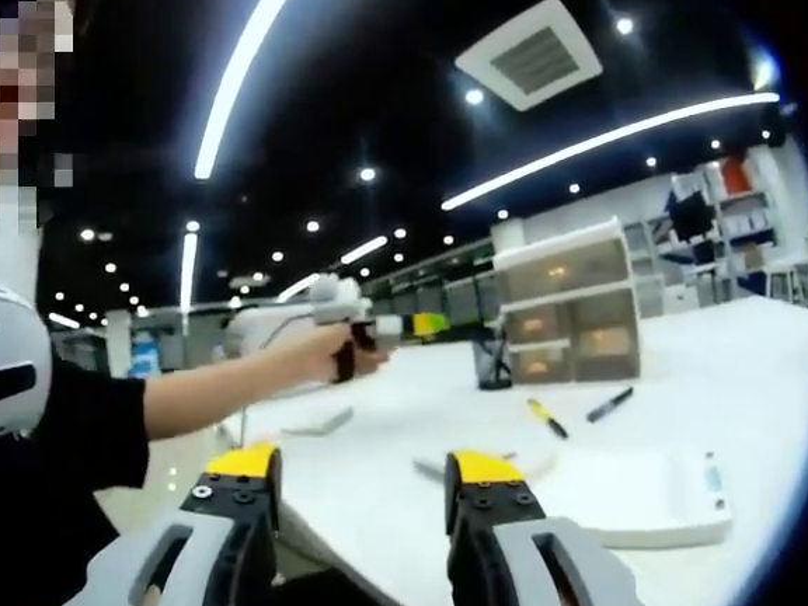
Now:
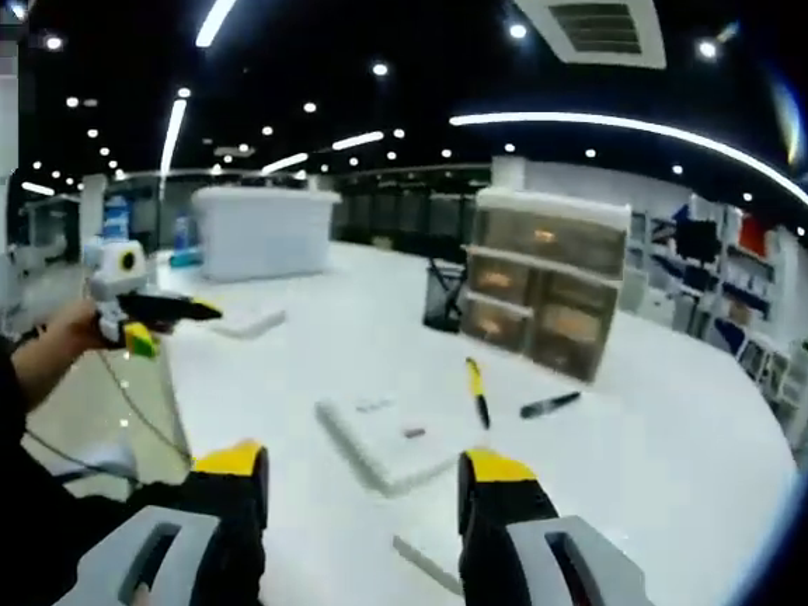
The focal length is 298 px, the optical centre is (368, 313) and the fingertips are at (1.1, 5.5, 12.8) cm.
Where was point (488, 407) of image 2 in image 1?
[560, 424]
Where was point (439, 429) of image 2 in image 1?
[526, 450]
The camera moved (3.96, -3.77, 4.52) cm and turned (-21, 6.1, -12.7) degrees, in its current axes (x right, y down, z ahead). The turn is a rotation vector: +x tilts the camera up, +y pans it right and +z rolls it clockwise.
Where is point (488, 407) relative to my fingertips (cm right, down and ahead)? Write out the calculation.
Same point in image 1: (560, 424)
Lens distortion: too large to triangulate
Estimated depth ≈ 27.8 cm
Right of the camera ≈ 12.4 cm
Down from the camera ≈ 9.6 cm
From the fingertips = (right, down, depth) − fingertips = (12.4, 9.6, 27.8) − (1.1, 5.5, 12.8) = (11.3, 4.1, 15.0) cm
If I closed now, would that point be between the fingertips? no
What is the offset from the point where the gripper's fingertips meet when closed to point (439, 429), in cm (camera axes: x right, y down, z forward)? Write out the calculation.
Same point in image 1: (526, 450)
Lens distortion: too large to triangulate
Estimated depth ≈ 23.2 cm
Right of the camera ≈ 6.0 cm
Down from the camera ≈ 9.8 cm
From the fingertips = (right, down, depth) − fingertips = (6.0, 9.8, 23.2) − (1.1, 5.5, 12.8) = (4.9, 4.3, 10.4) cm
If I closed now, would that point be between the fingertips? no
